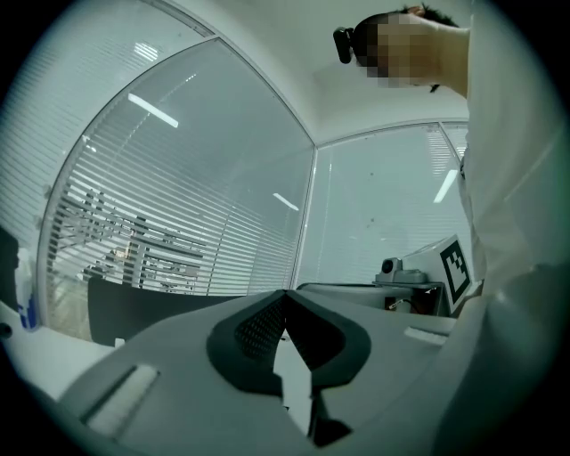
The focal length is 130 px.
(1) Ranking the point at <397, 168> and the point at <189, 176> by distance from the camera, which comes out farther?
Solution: The point at <397, 168>.
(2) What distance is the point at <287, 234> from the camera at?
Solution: About 0.912 meters.
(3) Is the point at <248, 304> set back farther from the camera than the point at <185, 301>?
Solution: No.
